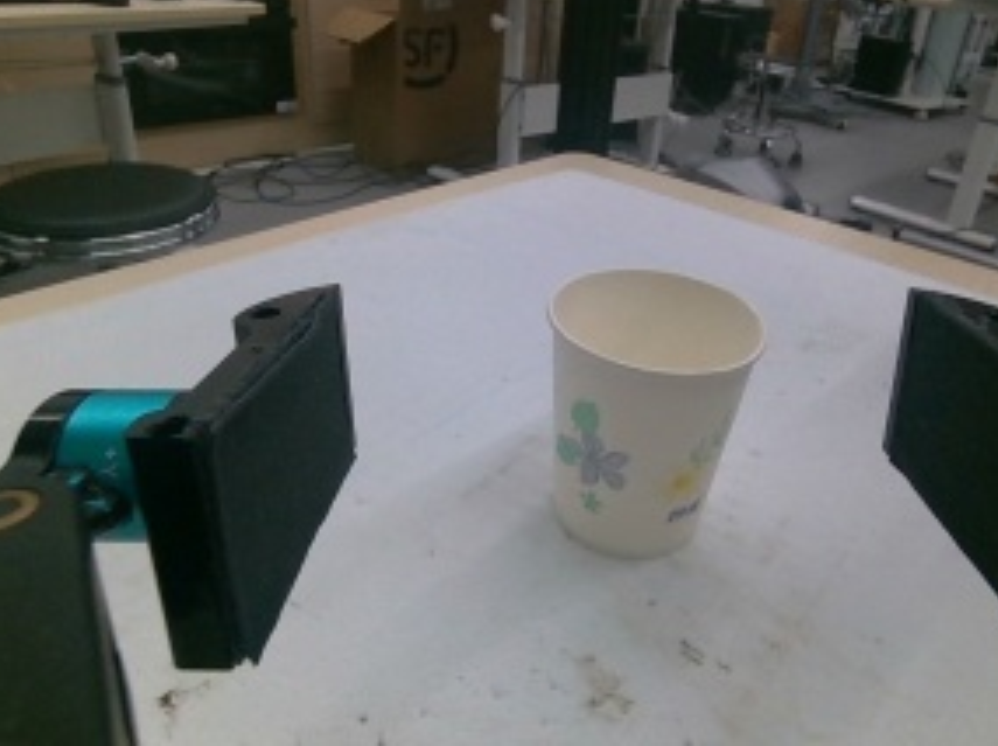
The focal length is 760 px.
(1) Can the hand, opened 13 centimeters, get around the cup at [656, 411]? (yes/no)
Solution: yes
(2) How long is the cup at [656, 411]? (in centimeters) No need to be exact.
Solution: 10 centimeters
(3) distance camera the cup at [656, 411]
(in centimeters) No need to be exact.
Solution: 22 centimeters
